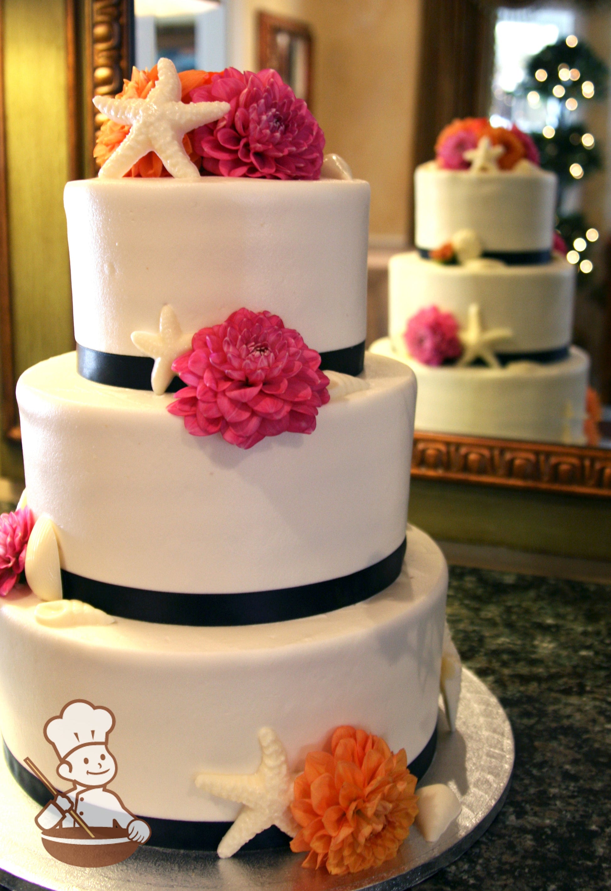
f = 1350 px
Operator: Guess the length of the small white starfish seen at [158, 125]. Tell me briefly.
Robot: Estimated 2.9 inches.
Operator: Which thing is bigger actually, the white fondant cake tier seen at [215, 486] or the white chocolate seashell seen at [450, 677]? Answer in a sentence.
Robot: The white fondant cake tier is the bigger object.
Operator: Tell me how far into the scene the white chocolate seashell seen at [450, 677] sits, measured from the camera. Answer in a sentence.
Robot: I'd estimate 32.3 inches.
